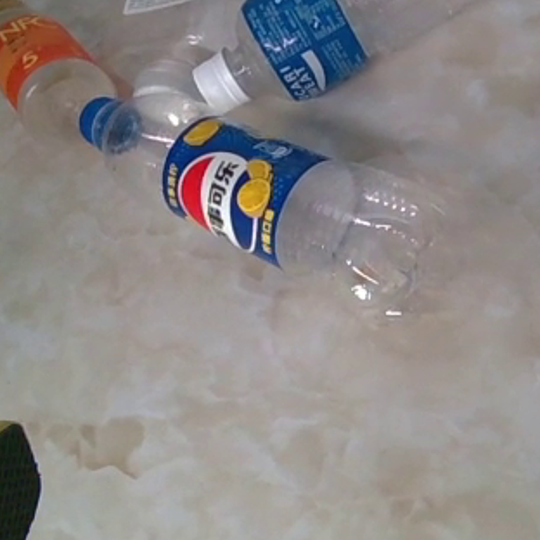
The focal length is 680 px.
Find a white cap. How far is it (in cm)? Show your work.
Pixel: (218, 87)
Opposite edges: (204, 63), (233, 108)
Size in pixels = √((233 - 204)² + (108 - 63)²) = 54 px
Actual size ≈ 2.9 cm
Distance = focal length × actual size / size in pixels = 680 × 2.9 / 54 = 36.5 cm
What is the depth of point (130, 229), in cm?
39.9
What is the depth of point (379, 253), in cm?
30.1
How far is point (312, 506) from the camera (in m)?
0.288
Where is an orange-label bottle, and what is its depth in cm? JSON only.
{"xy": [30, 42], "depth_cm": 41.8}
